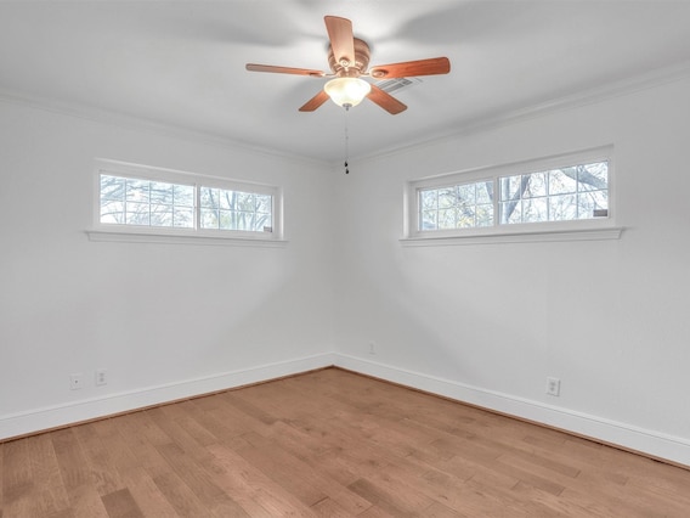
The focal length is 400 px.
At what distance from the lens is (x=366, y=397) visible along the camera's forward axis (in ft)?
11.9

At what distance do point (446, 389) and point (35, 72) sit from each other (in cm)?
385

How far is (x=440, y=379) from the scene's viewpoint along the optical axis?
12.0ft

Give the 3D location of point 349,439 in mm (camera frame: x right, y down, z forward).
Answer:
(27, 1239, 2727)

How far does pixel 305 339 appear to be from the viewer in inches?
176

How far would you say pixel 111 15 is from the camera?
74.9 inches

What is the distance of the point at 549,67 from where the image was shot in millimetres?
2442

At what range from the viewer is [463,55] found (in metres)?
2.29

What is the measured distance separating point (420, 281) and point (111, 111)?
3.00m

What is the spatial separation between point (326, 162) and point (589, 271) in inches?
117

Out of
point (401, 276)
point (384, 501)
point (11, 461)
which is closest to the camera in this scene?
point (384, 501)

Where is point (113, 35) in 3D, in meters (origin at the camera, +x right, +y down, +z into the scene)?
(-1.22, -1.17, 2.07)

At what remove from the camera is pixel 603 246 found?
2750 mm

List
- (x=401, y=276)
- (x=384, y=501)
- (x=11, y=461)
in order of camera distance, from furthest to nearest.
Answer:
(x=401, y=276)
(x=11, y=461)
(x=384, y=501)

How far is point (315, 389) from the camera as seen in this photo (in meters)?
3.81

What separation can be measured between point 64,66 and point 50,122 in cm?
71

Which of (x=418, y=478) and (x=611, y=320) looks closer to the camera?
(x=418, y=478)

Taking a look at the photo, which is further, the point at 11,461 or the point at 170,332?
the point at 170,332

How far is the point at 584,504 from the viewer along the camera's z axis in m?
2.01

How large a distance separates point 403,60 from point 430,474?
2.40 metres

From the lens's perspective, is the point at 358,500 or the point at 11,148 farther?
the point at 11,148

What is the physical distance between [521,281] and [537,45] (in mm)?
1690

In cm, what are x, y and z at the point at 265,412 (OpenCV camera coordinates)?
(-65, 125, 322)
